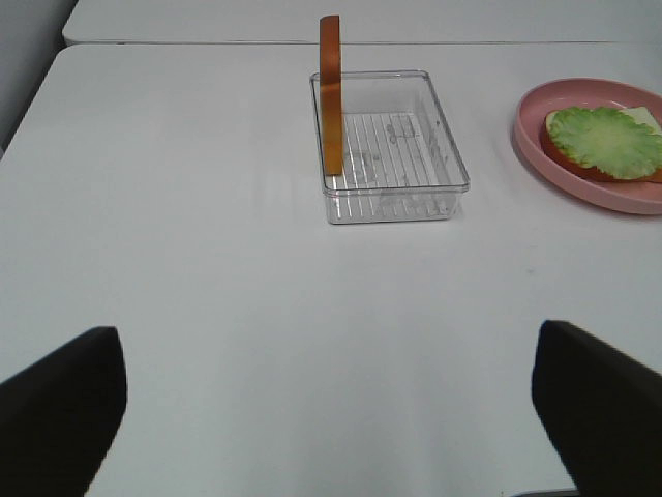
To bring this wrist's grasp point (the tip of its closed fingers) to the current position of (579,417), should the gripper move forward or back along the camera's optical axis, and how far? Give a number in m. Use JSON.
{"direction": "back", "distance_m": 0.018}

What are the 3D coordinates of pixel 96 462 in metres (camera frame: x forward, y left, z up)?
(0.107, 0.048, -0.049)

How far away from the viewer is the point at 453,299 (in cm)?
42.7

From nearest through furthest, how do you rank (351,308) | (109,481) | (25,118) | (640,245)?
(109,481)
(351,308)
(640,245)
(25,118)

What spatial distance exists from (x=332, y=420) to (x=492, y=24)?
631 millimetres

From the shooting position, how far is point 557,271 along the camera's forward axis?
45.2cm

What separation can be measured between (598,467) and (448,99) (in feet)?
1.861

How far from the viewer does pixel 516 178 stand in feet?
1.746

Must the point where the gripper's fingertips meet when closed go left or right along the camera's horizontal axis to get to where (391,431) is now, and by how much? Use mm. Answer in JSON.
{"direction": "right", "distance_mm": 43}

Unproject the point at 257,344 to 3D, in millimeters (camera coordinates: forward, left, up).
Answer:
(391, 55, -91)

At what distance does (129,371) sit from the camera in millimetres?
373

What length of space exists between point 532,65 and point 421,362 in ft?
1.558

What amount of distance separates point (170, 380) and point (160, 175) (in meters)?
0.221

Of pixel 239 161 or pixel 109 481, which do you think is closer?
pixel 109 481

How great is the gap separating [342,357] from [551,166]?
29.1 centimetres

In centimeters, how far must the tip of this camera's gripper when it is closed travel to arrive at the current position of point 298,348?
27.7

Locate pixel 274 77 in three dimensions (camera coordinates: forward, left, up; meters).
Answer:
(0.639, 0.068, 0.185)

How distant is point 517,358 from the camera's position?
15.47 inches

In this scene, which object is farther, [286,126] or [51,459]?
[286,126]

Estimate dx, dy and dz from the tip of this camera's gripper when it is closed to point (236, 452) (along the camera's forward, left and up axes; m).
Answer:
(0.217, 0.061, -0.117)

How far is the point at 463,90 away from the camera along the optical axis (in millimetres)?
635

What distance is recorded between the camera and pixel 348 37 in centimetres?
71.1

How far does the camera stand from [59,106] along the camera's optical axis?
57.8 cm

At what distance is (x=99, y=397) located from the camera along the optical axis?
0.352 ft

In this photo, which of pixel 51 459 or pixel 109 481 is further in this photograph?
pixel 109 481

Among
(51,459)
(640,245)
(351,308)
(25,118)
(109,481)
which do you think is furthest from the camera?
(25,118)

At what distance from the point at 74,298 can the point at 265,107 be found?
0.979 ft
